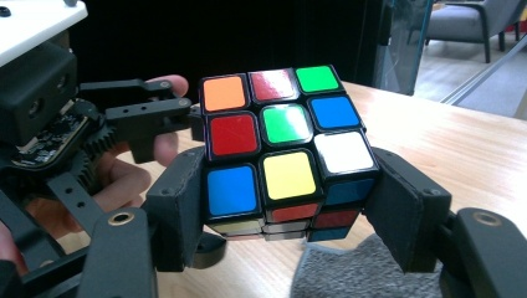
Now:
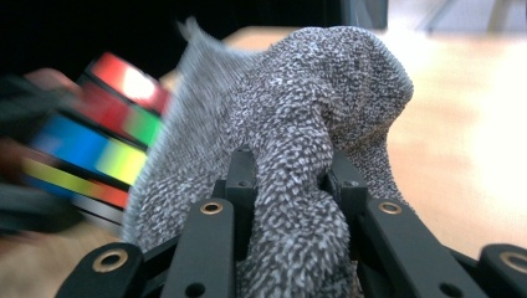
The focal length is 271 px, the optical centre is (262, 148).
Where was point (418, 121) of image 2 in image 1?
[475, 193]
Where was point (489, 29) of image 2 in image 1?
[516, 116]
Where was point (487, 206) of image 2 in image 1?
out of view
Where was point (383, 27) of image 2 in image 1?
[410, 94]
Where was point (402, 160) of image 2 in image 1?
hidden
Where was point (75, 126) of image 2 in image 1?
moved
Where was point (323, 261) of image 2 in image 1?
out of view
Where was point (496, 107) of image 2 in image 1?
out of view
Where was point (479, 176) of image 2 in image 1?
out of view
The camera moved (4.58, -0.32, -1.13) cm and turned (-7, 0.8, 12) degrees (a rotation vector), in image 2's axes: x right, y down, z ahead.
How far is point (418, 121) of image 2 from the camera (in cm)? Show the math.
Match in image 1: (475, 193)
Lens distortion: small
With the camera's turn undone = (475, 193) rotated by (7, -0.8, -12) degrees = (470, 115)
Disparity in x = 470 - 418 = 52 px
Pixels from centre = 470 - 262 = 208 px
Depth = (focal length * move right - pixels from centre * move ahead) / disparity = (271 * 4.58 - 208 * (-1.13)) / 52 = (1241.18 - (-235.04)) / 52 = 1476.22 / 52 = 28.4 cm
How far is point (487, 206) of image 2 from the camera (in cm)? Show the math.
Match in image 1: out of view, so can't triangulate
Depth ≈ 19.5 cm
